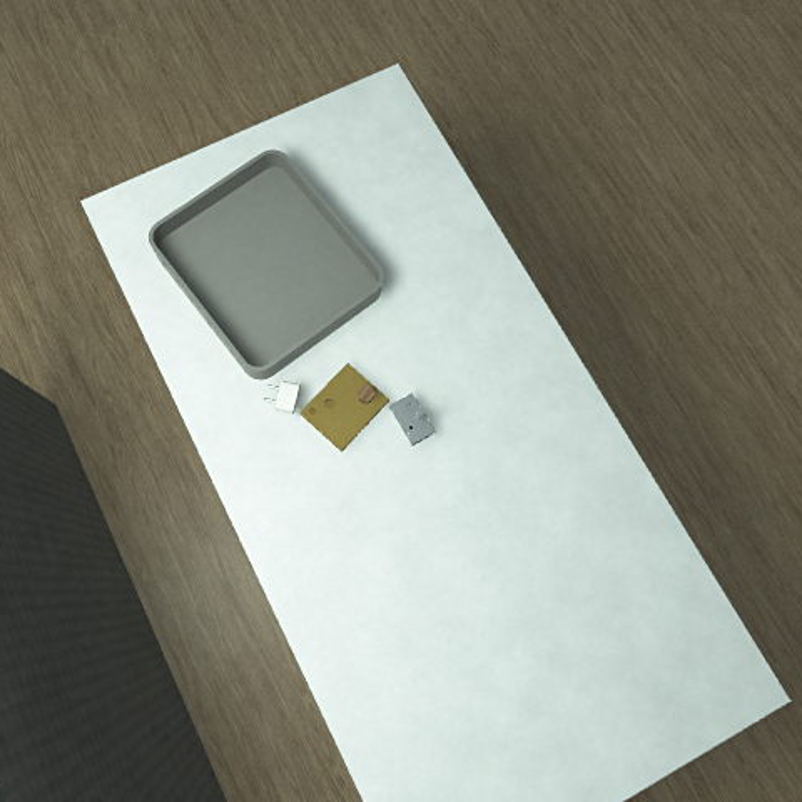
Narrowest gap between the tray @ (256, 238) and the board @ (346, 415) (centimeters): 5
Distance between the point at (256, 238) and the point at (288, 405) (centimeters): 26
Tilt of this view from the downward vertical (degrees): 15
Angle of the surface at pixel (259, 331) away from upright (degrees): 90
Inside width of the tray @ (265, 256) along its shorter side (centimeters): 22
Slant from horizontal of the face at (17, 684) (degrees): 90
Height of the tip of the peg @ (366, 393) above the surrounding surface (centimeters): 1
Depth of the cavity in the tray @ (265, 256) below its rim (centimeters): 4
